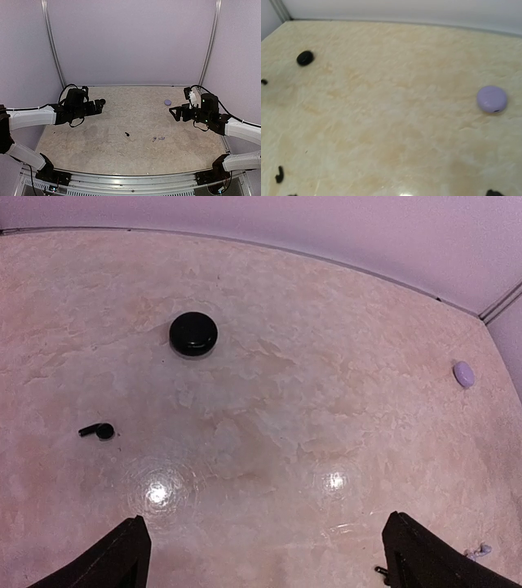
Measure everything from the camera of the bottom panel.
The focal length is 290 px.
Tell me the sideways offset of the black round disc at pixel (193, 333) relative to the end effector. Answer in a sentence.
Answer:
To be in line with the black round disc at pixel (193, 333), the fingertips should slide 6.7 centimeters left.
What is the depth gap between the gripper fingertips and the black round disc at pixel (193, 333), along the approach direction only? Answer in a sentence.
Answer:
The along-axis distance from the fingertips to the black round disc at pixel (193, 333) works out to 21.0 centimeters.
